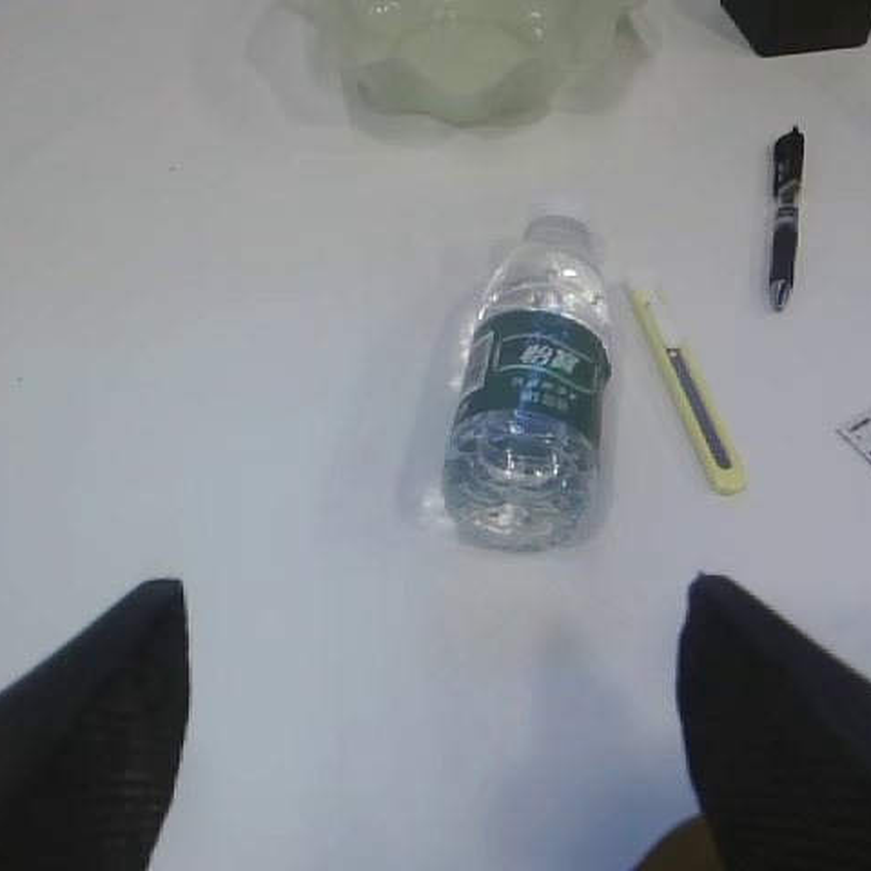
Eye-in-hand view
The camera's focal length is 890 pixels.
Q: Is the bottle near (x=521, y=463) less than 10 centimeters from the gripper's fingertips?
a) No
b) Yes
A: a
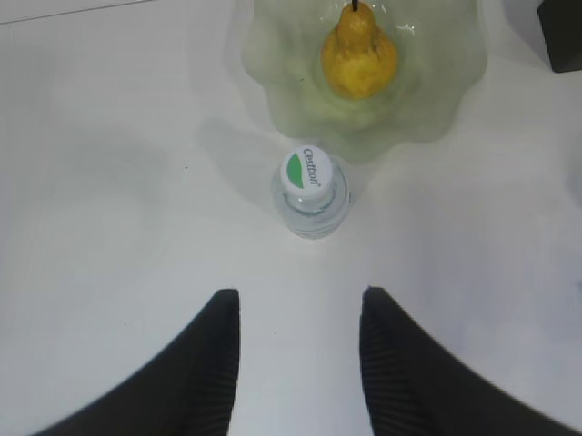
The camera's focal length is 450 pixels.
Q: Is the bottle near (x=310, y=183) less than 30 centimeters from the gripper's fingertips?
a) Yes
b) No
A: a
